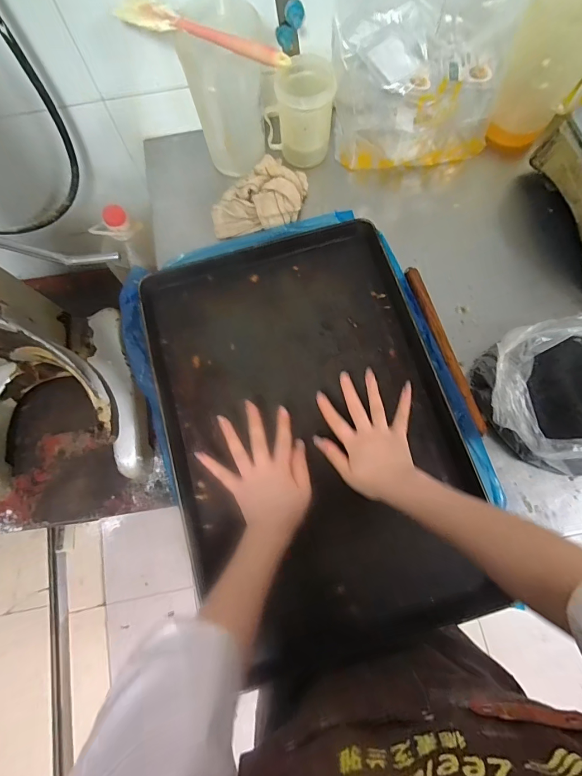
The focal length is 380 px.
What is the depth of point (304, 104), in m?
0.607
